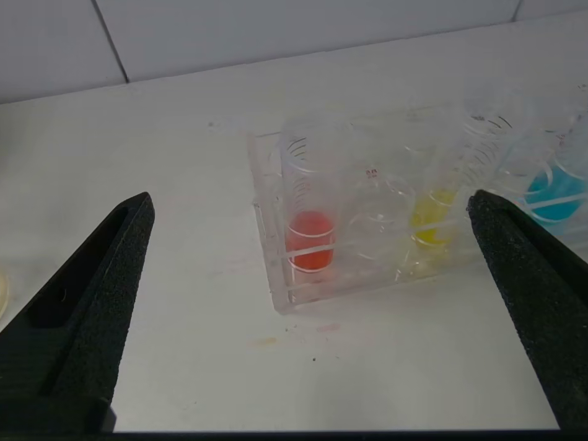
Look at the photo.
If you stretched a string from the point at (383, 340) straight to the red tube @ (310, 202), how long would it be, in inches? Roughly 4.1 inches.
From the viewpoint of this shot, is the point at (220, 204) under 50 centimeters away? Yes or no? Yes.
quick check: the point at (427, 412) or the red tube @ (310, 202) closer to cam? The point at (427, 412).
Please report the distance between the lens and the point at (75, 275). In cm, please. Roughly 8.4 centimeters.
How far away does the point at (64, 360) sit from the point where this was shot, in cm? Roughly 6.7 centimeters.
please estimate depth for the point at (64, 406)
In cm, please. Roughly 5.8 centimeters.
